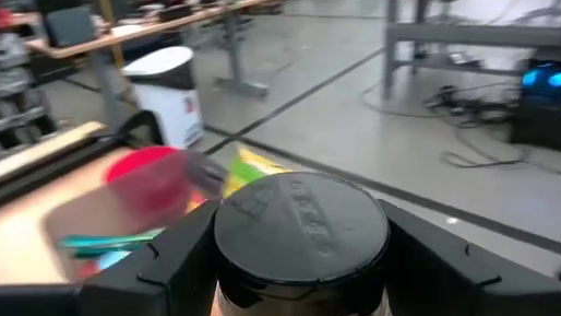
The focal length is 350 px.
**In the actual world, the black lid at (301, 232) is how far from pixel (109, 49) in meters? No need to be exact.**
2.7

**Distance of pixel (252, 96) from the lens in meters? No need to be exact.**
3.1

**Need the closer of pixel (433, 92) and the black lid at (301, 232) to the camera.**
black lid at (301, 232)

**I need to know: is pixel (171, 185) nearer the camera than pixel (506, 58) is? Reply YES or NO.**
YES

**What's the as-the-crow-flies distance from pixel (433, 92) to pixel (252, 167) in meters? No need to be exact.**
2.7

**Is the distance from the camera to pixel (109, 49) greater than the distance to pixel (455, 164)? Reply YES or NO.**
YES

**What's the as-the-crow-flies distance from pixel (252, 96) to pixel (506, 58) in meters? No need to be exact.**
1.9

